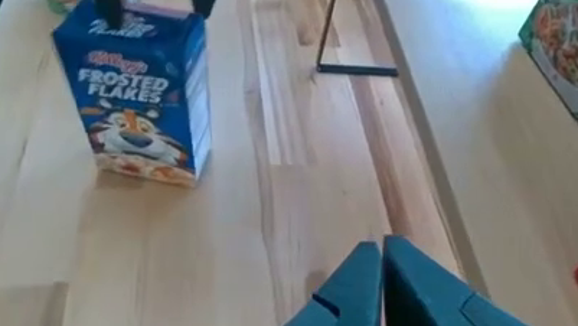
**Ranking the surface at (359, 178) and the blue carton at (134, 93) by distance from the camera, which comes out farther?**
Depth comparison of the surface at (359, 178) and the blue carton at (134, 93): the farther is the surface at (359, 178).

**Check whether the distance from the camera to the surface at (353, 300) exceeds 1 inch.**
yes

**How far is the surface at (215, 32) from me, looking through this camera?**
The surface at (215, 32) sits 18.8 inches from the camera.

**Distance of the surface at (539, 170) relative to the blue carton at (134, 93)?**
The actual distance between the blue carton at (134, 93) and the surface at (539, 170) is close to 9.0 inches.

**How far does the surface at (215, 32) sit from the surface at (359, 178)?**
The estimated distance from the surface at (215, 32) to the surface at (359, 178) is 8.4 inches.

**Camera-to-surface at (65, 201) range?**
The distance from the camera to the surface at (65, 201) is 13.3 inches.

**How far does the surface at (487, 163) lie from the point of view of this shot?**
In this image, the depth of the surface at (487, 163) is roughly 8.2 inches.

